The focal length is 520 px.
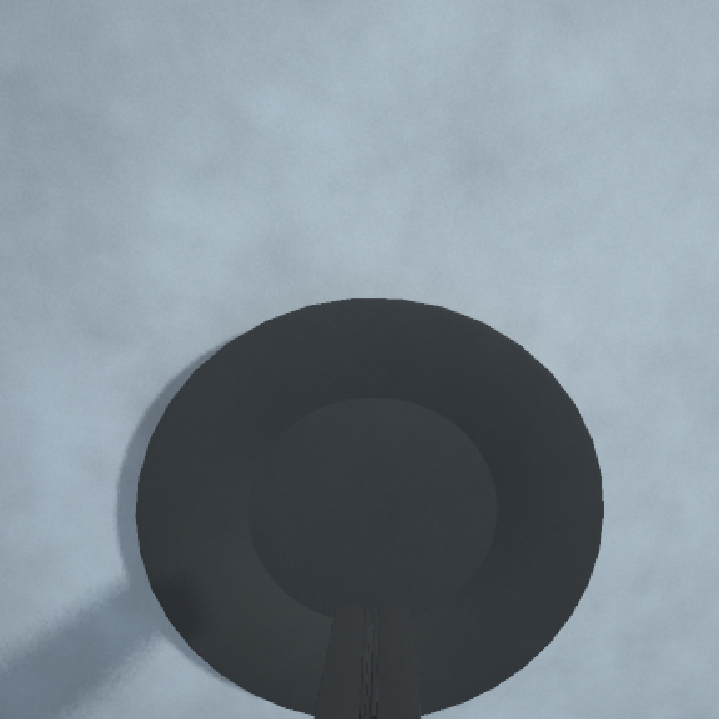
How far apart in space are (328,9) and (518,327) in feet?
0.414

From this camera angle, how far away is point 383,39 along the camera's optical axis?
6.97 inches

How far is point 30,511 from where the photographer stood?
21.3 cm

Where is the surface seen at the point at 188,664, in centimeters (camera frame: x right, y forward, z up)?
(-7.5, 22.7, -13.6)

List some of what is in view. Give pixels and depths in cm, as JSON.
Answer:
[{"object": "plate", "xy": [370, 498], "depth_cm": 20.6}]

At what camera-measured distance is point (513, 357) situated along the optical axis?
0.182 metres

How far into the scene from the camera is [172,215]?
0.190 meters

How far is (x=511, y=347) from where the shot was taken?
0.181 metres

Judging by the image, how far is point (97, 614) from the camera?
22.3 centimetres

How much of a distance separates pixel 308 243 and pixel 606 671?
0.231 m

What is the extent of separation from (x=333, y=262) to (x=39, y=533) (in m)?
0.164

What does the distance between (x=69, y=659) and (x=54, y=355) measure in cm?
13.6

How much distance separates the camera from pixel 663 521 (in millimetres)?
210

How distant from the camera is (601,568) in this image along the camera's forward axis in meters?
0.215

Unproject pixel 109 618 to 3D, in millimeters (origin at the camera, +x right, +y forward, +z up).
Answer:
(-107, 223, -111)
